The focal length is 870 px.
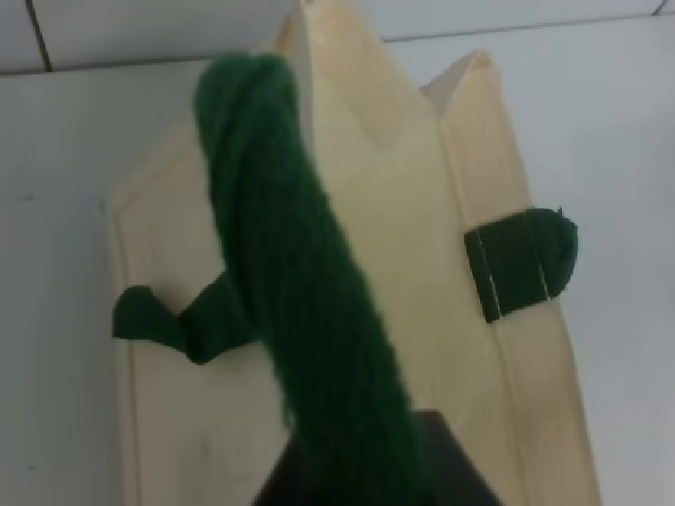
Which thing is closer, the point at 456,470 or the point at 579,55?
the point at 456,470

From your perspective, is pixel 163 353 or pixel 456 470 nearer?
pixel 456 470

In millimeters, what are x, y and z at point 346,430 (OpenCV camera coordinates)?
(1, 19, 91)

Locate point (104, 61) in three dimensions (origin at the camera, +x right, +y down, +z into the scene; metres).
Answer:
(-0.137, -0.113, 0.522)

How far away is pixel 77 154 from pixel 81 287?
7.9cm

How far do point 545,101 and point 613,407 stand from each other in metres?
0.198

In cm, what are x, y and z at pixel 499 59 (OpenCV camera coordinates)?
(10.6, -12.6, 57.1)

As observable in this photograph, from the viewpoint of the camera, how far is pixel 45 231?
49.4 centimetres

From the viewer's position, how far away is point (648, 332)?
0.537m

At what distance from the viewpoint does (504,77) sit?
56.8 centimetres

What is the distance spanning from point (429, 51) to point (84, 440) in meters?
0.316

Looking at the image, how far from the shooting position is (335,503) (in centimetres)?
9.3

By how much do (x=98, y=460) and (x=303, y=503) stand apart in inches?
15.69

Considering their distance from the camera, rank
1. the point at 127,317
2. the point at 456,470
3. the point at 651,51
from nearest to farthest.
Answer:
the point at 456,470
the point at 127,317
the point at 651,51

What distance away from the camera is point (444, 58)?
567mm

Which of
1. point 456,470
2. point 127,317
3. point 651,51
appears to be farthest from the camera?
point 651,51

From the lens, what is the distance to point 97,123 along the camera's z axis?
1.690 ft

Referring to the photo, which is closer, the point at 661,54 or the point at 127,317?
the point at 127,317

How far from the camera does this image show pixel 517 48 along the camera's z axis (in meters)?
0.576

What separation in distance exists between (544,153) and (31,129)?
31.2cm

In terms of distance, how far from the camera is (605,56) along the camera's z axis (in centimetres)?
58.4

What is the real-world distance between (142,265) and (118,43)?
0.133 m

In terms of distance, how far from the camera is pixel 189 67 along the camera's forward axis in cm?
53.4
